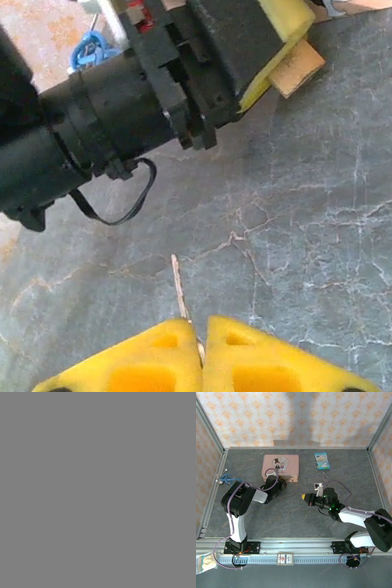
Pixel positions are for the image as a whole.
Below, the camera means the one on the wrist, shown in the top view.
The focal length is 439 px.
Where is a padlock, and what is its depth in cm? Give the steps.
Location: (296, 71)
Edges: (277, 88), (314, 50)
Apparent span = sqrt((314 - 277)^2 + (88 - 50)^2) = 53 px
Physical span: about 3.1 cm
Depth = focal length * physical span / apparent span = 439 * 3.1 / 53 = 25.7 cm
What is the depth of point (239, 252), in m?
0.259
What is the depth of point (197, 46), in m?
0.231
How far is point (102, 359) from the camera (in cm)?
7.3
